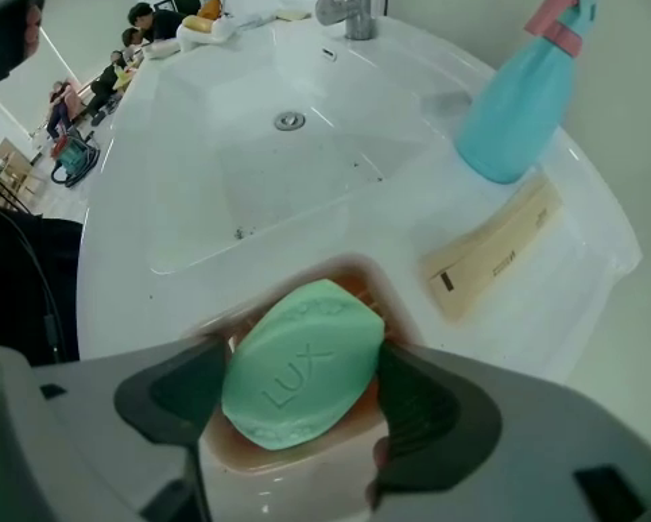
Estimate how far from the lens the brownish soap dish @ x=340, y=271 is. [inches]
4.7 in

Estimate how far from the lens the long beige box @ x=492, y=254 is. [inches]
5.0 in

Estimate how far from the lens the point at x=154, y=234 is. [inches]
6.4 in

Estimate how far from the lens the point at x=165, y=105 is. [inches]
10.2 in

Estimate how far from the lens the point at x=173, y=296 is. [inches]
5.1 in

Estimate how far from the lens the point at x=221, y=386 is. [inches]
3.0 in

